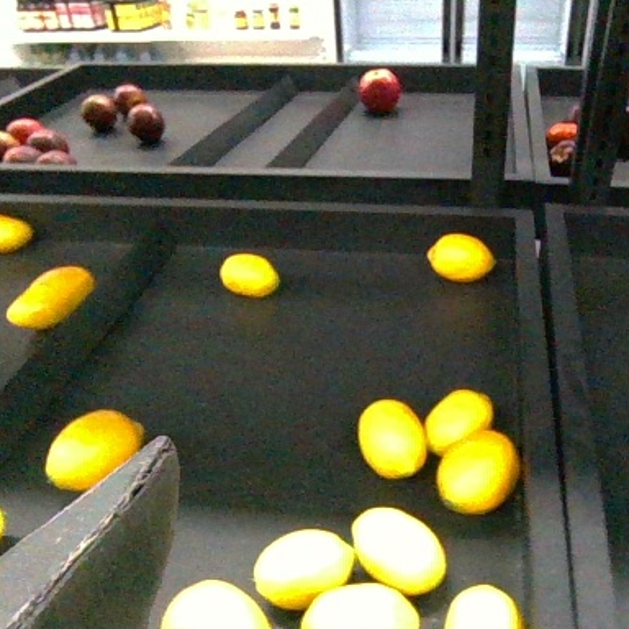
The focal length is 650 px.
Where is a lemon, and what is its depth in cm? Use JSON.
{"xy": [400, 552], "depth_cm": 49.0}
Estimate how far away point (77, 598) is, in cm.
7.3
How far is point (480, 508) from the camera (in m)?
0.55
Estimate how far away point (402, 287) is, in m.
0.89
